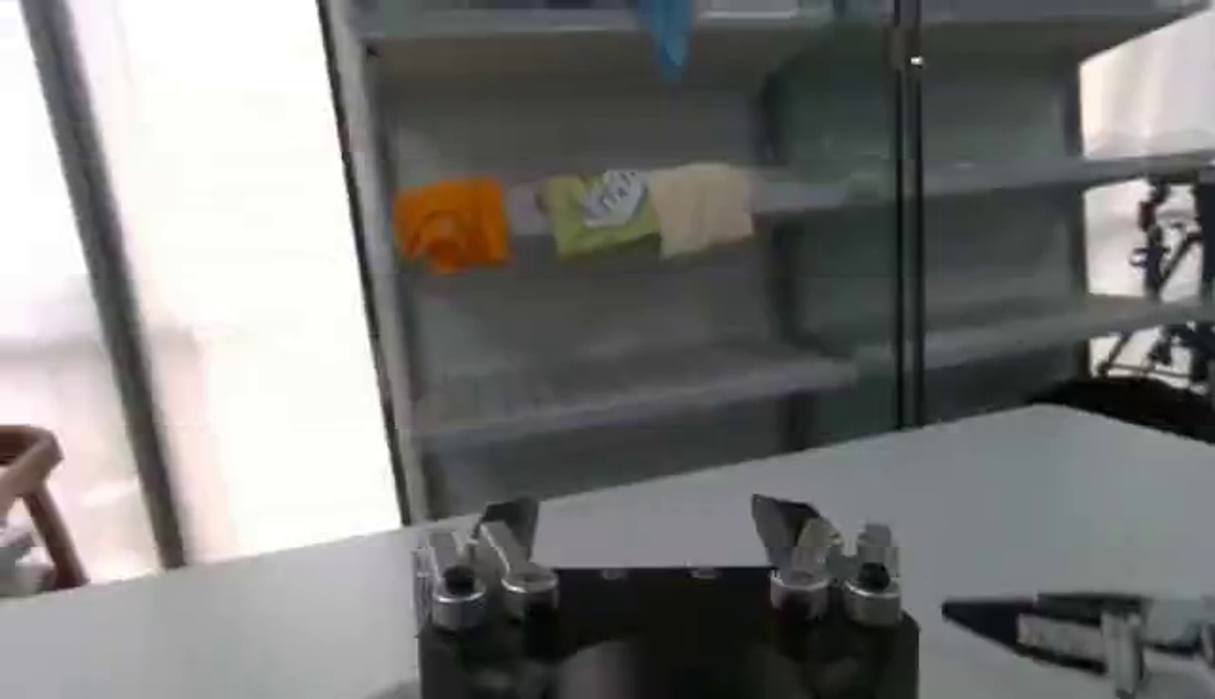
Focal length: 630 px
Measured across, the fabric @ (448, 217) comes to 0.181 m.
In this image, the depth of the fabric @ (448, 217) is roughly 1.049 m.
